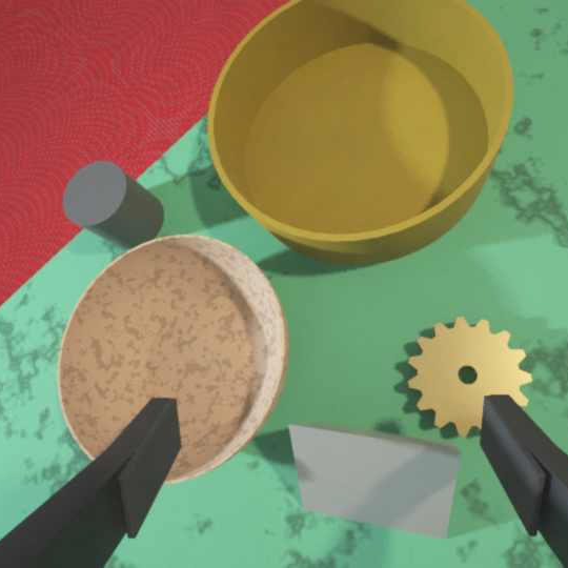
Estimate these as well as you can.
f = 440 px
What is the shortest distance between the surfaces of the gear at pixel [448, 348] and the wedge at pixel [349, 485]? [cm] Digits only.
0.4

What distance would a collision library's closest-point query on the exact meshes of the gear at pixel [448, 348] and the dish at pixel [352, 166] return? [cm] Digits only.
3.7

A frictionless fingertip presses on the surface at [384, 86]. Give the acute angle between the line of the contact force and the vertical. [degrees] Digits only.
0

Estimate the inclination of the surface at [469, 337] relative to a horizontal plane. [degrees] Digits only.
0

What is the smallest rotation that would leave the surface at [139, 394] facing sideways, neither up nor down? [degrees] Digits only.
45

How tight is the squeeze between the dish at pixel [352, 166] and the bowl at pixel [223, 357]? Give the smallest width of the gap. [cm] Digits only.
1.6

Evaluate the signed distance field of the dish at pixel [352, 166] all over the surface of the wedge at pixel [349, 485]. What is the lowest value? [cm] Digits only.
7.4

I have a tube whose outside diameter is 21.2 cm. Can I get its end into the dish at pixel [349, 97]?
No.

